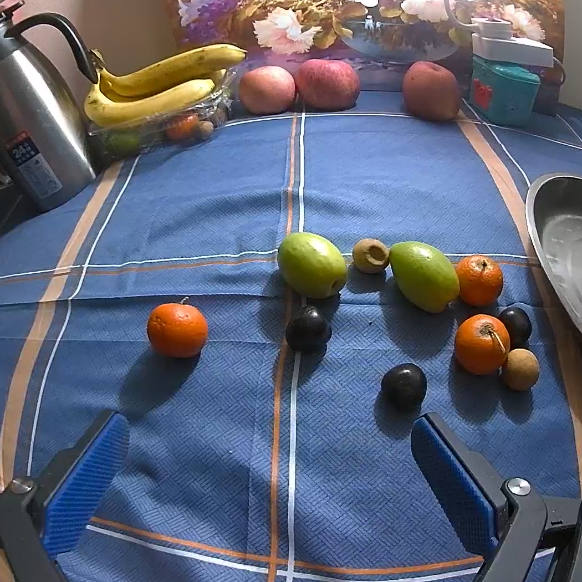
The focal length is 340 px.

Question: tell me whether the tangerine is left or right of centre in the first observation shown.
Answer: right

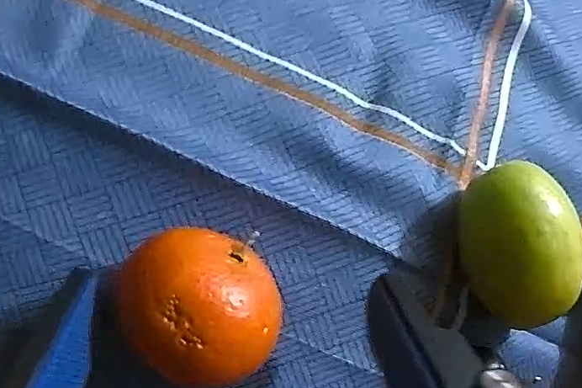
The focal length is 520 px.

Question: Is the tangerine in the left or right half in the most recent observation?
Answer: left

